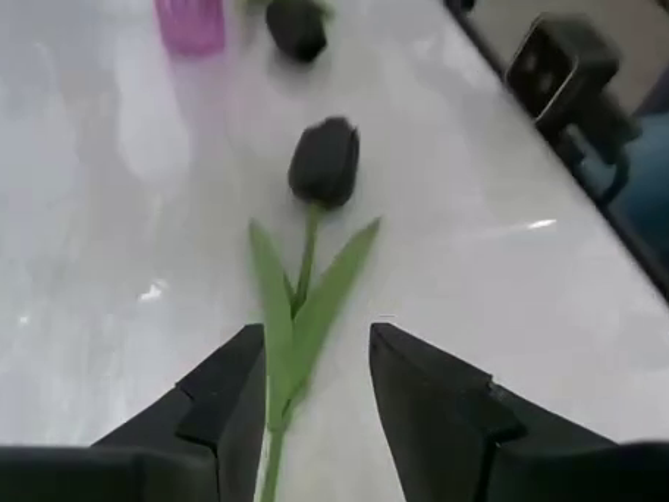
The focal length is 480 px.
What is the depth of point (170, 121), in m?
0.283
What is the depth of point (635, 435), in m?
0.185
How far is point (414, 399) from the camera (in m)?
0.078
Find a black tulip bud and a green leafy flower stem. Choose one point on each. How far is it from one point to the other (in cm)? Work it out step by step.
Black tulip bud: pixel (323, 166), depth ~ 22.3 cm
Green leafy flower stem: pixel (294, 328), depth ~ 19.8 cm
Difference across the image ~ 7.4 cm
Depth difference = 22.3 - 19.8 = 2.5 cm
Total distance = sqrt(difference across the image**2 + depth difference**2) = sqrt(7.4**2 + 2.5**2) = 7.8 cm
